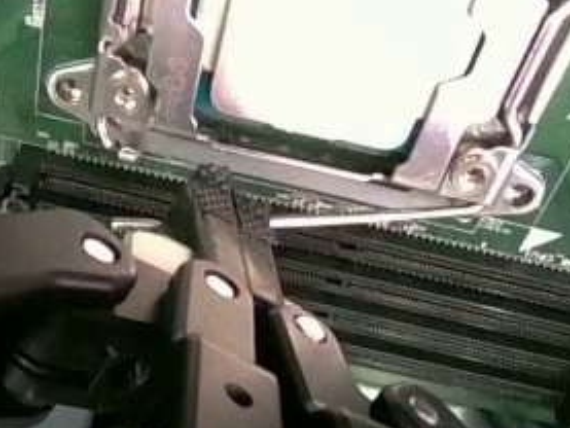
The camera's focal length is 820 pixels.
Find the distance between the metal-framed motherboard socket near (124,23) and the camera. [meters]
The metal-framed motherboard socket near (124,23) sits about 0.151 meters away.

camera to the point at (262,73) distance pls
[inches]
Estimated at 6.1 inches.

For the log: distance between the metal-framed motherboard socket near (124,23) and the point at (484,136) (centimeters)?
That's roughly 7.1 centimeters.

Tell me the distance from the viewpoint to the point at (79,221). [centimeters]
Somewhere near 11.4 centimeters.

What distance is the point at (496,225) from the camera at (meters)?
0.181 meters or so.

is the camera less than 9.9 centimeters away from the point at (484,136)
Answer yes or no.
No

